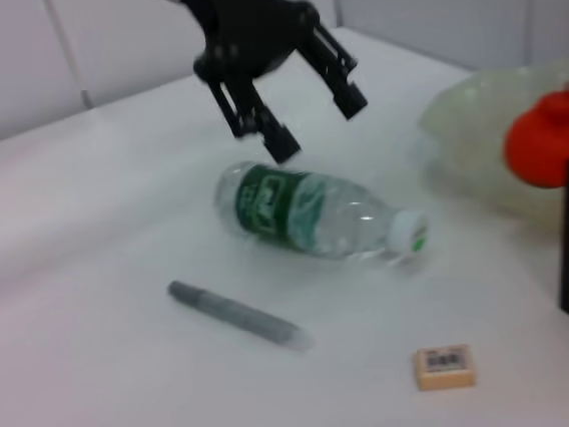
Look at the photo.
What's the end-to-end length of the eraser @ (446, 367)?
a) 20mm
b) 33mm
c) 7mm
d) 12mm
b

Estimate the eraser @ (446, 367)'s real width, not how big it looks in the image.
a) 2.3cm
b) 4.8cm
a

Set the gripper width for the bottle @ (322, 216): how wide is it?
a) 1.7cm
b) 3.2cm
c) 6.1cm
c

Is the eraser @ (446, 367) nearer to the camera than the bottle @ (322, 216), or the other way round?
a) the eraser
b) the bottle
a

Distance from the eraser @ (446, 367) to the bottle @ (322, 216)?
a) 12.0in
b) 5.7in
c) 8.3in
b

